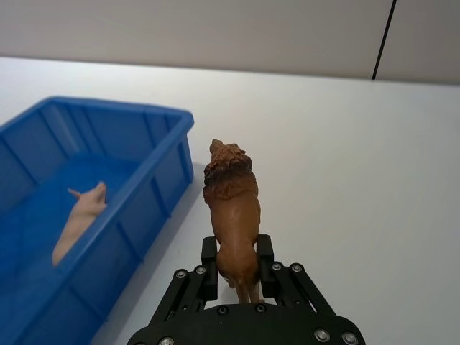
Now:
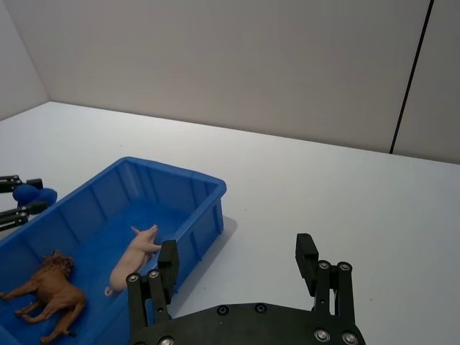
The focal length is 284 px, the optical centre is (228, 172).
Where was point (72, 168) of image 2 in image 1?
out of view
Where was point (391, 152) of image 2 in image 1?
[373, 78]
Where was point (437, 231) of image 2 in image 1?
[440, 153]
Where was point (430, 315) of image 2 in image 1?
[454, 245]
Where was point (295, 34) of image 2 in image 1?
out of view
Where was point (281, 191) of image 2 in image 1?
[258, 129]
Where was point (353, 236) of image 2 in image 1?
[351, 169]
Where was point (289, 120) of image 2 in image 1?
[257, 50]
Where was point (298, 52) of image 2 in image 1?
out of view
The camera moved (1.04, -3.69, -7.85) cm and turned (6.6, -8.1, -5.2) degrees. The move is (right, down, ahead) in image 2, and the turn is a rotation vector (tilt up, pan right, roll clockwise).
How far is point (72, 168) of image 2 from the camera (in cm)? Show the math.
Match in image 1: out of view, so can't triangulate
Depth ≈ 54.9 cm
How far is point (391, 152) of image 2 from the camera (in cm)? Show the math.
Match in image 1: (373, 78)
Lens distortion: small
Without the rotation = (373, 78) rotated by (-6.6, 8.1, 5.2) degrees = (430, 122)
Parallax in x = 430 - 391 = 39 px
Pixels from centre = 430 - 228 = 202 px
Depth = (focal length · move right - pixels from centre · move ahead) / parallax = (284 · 1.04 - 202 · (-7.85)) / 39 = (295.36 - (-1585.7)) / 39 = 1881.06 / 39 = 48.2 cm
